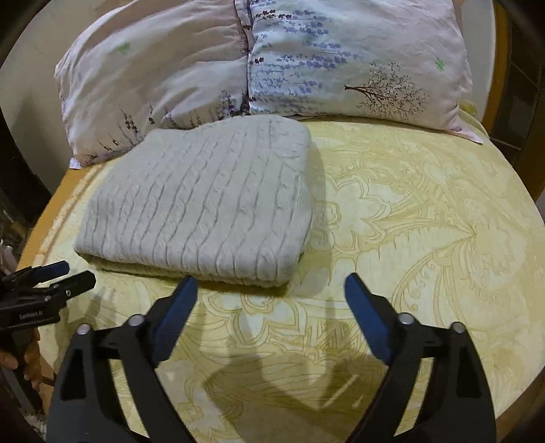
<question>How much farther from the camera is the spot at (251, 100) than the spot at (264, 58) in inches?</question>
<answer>2.3</answer>
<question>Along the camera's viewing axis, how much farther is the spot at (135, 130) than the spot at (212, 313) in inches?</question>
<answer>7.0</answer>
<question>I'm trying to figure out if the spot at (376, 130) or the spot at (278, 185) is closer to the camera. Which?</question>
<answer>spot at (278, 185)</answer>
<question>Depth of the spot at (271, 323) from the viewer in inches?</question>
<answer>5.4</answer>
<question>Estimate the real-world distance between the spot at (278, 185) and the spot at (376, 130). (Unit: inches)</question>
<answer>8.8</answer>
